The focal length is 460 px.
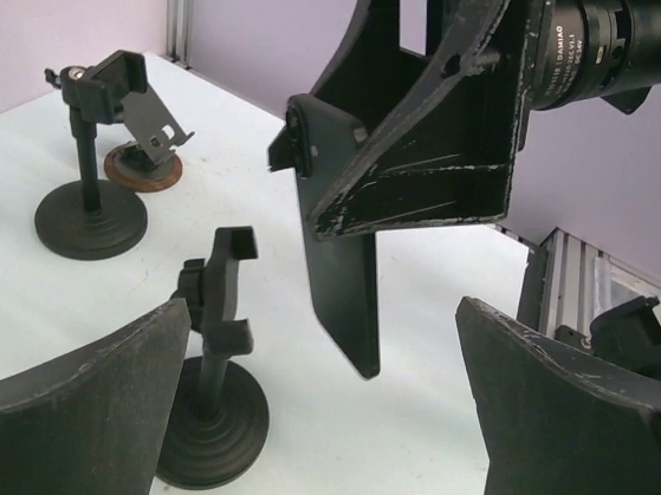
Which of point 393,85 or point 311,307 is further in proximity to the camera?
point 311,307

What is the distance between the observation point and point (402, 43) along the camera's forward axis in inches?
26.38

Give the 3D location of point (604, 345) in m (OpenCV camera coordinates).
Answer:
(0.267, 0.095, 0.447)

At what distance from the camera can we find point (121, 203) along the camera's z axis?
517mm

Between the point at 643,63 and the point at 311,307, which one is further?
the point at 311,307

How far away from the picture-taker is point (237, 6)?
73.7 cm

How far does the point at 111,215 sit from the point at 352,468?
360 mm

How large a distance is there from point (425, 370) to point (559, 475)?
42.8 cm

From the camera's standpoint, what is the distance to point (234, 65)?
80.6 centimetres

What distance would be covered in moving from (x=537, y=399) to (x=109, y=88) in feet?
1.276

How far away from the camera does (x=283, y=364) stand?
45.8 centimetres

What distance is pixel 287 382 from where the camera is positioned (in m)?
0.447

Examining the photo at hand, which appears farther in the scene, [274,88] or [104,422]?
[274,88]

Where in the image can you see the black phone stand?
(215, 364)

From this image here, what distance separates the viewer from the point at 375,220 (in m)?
0.188

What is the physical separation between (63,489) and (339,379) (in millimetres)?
399

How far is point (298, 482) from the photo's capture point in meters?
0.389

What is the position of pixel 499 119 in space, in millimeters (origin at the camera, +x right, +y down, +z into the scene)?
(63, -48, 173)

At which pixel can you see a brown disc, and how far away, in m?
[143, 171], 0.566 m
